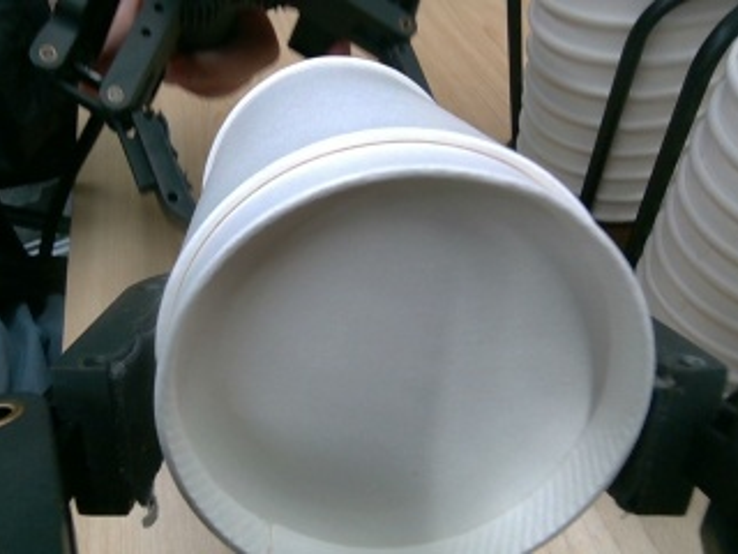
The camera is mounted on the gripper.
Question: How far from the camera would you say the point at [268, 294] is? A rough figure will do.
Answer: 0.06 metres.

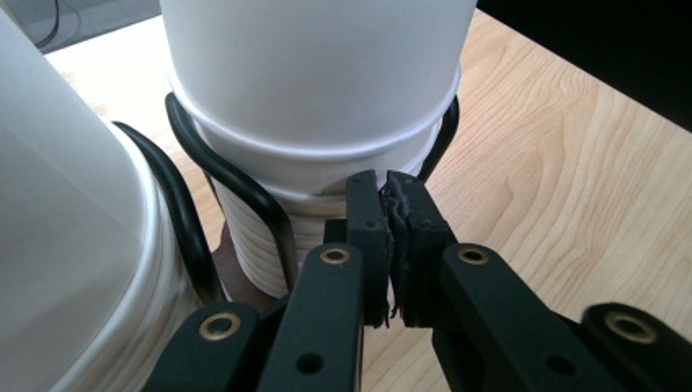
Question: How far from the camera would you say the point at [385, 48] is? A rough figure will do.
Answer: 0.08 metres.

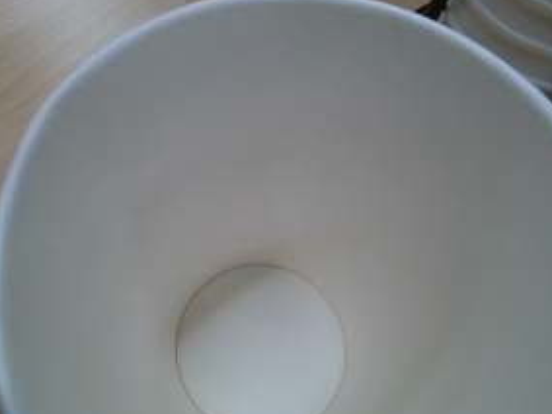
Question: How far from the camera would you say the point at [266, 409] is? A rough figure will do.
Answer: 0.14 metres.

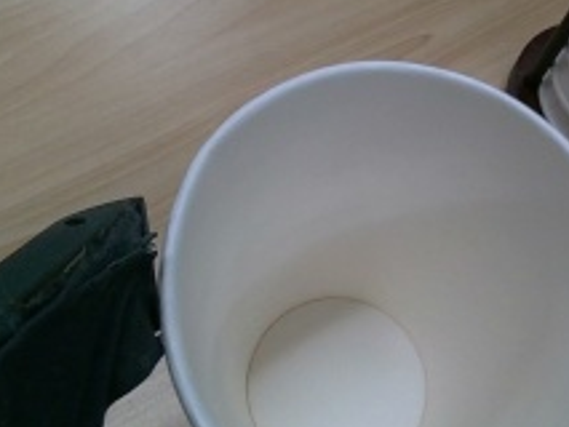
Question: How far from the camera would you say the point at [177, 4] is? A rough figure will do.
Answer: 0.27 metres.

